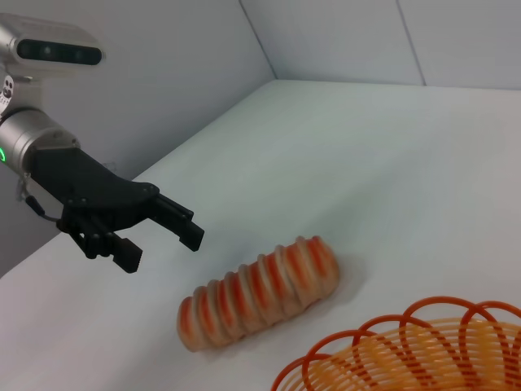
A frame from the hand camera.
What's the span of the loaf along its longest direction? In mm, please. 145 mm
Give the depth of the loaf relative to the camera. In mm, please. 401 mm
